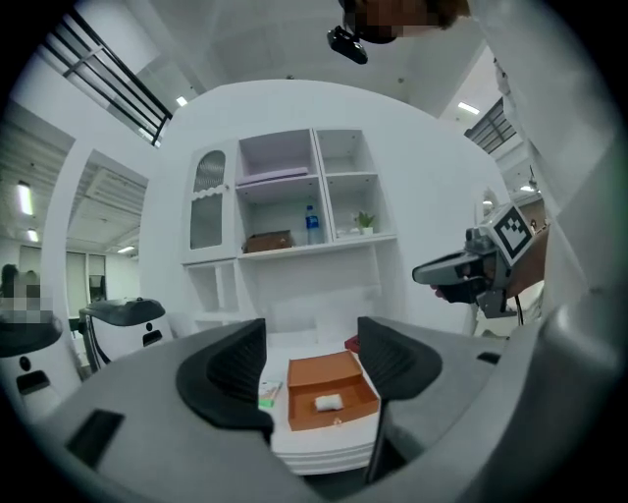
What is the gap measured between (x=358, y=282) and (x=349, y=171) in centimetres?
71.9

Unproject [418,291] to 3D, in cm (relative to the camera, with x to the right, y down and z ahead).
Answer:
(67.1, 26.4, 81.3)

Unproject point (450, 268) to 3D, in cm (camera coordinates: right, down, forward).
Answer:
(19.3, 2.6, 16.3)

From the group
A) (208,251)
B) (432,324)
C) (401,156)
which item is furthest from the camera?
(401,156)

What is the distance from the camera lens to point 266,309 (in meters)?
0.834

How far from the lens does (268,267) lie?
33.58 inches

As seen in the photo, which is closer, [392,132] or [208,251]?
[208,251]

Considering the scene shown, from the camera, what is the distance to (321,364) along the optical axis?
460mm

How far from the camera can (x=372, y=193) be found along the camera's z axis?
28.67 inches

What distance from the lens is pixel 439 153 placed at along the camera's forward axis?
0.891 metres

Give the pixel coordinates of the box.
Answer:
(332,390)

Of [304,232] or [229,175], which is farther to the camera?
[304,232]

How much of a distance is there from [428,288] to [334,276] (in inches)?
25.17

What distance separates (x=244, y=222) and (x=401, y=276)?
830mm

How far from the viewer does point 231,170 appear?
2.027 ft

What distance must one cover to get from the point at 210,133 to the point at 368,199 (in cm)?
159.6

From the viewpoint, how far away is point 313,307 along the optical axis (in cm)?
83.4

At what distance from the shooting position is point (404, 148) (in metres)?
0.915
